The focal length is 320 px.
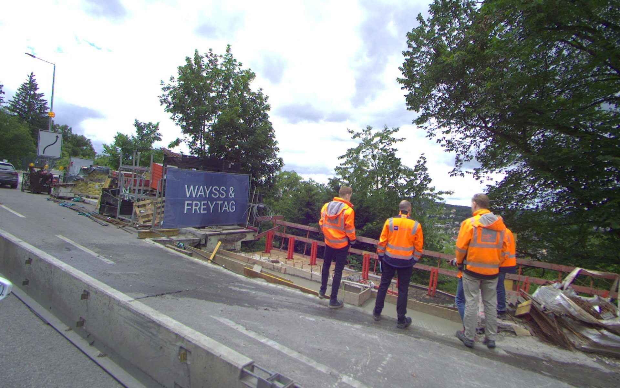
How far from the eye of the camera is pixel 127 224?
1086cm

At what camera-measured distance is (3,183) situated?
57.8ft

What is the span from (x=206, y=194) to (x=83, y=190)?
410 inches

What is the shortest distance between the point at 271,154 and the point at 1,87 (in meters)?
76.0

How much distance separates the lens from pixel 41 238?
6972mm

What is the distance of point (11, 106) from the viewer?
61.9m

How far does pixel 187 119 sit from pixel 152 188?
552cm

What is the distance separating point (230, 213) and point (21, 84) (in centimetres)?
7618

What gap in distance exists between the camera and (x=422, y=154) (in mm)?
11181

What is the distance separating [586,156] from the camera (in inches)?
321

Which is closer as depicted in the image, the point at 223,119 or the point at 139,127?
the point at 223,119

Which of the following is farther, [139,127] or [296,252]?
[139,127]

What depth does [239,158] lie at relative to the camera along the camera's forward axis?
15.7 meters

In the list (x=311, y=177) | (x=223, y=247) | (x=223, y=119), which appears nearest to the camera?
(x=223, y=247)

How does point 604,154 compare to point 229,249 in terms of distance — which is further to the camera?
point 229,249

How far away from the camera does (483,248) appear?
400cm

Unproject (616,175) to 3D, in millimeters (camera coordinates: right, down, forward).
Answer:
(7457, -646, 7795)

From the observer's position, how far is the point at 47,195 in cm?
1724

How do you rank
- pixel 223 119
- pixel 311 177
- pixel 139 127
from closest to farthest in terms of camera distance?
1. pixel 223 119
2. pixel 139 127
3. pixel 311 177

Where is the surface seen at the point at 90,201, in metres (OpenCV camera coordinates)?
(-10.69, -0.07, 15.43)

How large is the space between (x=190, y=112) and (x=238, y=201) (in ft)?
17.5

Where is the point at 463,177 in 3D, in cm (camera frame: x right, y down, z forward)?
(550, -89, 1154)

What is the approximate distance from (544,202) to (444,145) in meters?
5.18
